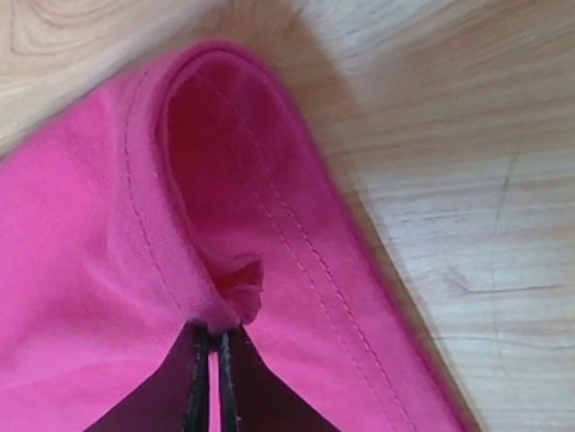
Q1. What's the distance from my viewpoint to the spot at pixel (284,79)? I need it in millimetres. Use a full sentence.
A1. The spot at pixel (284,79) is at a depth of 146 millimetres.

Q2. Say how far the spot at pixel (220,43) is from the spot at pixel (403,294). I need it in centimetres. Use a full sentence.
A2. Measured in 3D, the distance from the spot at pixel (220,43) to the spot at pixel (403,294) is 7.5 centimetres.

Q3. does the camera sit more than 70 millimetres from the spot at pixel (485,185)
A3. Yes.

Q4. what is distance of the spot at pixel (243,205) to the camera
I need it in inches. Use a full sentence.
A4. The spot at pixel (243,205) has a depth from the camera of 6.7 inches.

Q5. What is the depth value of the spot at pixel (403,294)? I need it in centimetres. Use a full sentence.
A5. In this image, the depth of the spot at pixel (403,294) is roughly 16.6 centimetres.

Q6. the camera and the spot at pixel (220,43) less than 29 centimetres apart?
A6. Yes.

